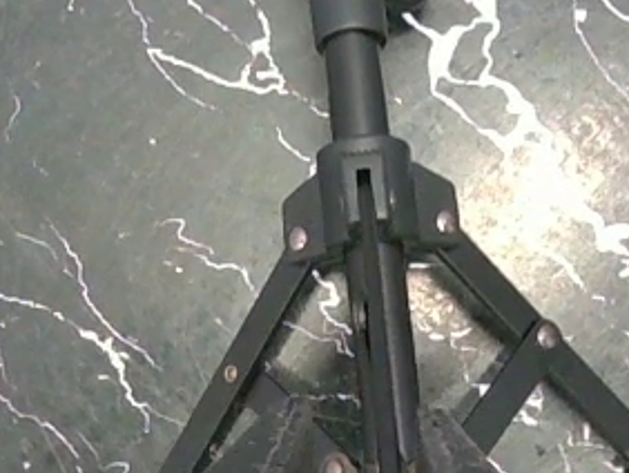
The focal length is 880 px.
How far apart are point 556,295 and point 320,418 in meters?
0.07

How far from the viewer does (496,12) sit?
10.07 inches

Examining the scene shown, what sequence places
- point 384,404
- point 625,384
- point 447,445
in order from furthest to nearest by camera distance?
1. point 625,384
2. point 384,404
3. point 447,445

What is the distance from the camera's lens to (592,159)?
0.25 metres

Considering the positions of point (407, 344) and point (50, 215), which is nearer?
point (407, 344)

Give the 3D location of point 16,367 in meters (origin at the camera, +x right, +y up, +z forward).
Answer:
(-0.085, -0.038, 0.253)

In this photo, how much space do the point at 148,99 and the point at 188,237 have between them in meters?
0.04

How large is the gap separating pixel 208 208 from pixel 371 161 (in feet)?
0.21

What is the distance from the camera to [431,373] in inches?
9.59

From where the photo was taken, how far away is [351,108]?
0.712 feet

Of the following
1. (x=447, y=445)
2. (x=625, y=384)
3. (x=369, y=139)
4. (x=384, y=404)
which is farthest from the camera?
(x=625, y=384)

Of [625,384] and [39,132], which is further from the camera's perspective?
[39,132]

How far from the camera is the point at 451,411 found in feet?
0.79

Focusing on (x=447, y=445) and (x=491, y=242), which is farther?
(x=491, y=242)

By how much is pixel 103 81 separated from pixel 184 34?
0.088 feet

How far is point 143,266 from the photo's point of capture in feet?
0.83

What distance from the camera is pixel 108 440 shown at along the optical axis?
0.25 m

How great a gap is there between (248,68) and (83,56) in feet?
0.16

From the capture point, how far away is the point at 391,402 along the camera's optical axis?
0.606 feet

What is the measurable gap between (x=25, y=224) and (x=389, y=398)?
0.424ft

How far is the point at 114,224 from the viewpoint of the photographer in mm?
257

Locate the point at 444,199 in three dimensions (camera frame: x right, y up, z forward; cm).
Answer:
(3.2, 0.9, 21.4)

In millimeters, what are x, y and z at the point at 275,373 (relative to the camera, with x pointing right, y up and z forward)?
(-11, -39, 246)
